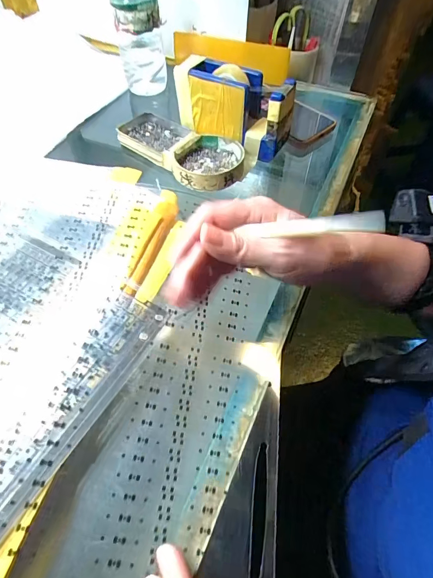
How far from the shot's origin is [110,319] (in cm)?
26.6

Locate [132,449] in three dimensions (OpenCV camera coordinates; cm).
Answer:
(-5.5, 10.5, 22.8)

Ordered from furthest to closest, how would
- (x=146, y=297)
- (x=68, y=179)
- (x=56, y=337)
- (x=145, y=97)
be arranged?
(x=145, y=97), (x=68, y=179), (x=146, y=297), (x=56, y=337)

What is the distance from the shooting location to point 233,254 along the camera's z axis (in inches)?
8.98

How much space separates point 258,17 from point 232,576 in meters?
0.71

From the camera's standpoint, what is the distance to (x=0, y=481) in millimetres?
202

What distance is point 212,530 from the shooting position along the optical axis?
215 mm

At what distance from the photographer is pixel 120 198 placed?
338 mm

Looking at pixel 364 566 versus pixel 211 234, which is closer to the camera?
pixel 211 234

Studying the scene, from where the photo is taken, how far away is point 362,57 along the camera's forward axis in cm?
53.5

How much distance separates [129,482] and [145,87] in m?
0.54

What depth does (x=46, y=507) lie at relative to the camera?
201 millimetres

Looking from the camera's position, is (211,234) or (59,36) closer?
(211,234)

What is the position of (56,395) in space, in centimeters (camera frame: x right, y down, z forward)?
(-10.6, 7.0, 23.1)

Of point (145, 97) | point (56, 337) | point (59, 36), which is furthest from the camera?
point (59, 36)

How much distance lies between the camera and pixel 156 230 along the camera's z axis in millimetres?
321

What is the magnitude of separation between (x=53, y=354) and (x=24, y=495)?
0.281 ft

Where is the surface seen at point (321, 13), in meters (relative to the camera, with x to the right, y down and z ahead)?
(0.162, -0.425, 0.540)

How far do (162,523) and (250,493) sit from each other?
58 millimetres

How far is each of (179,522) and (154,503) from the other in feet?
0.06

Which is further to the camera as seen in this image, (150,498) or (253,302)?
(253,302)

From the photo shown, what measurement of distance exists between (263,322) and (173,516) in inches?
6.04

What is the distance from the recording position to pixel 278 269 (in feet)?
0.77
